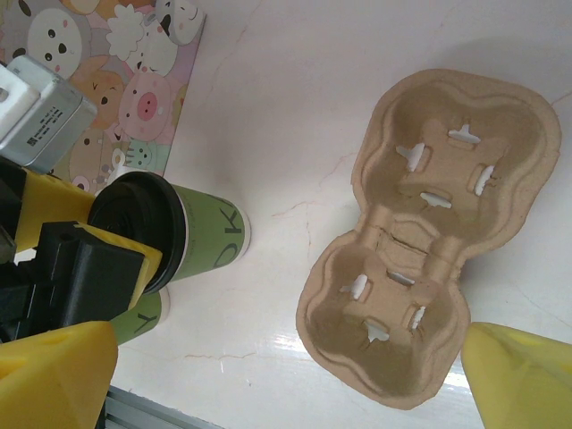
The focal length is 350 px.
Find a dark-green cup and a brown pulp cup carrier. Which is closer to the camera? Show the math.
Dark-green cup: pixel (204, 239), depth ≈ 25.8 cm
Brown pulp cup carrier: pixel (429, 251), depth ≈ 21.5 cm
Comparison: 21.5 < 25.8
Closer to the camera: brown pulp cup carrier
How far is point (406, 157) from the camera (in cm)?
24.8
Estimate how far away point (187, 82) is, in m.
0.374
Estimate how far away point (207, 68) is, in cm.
36.2
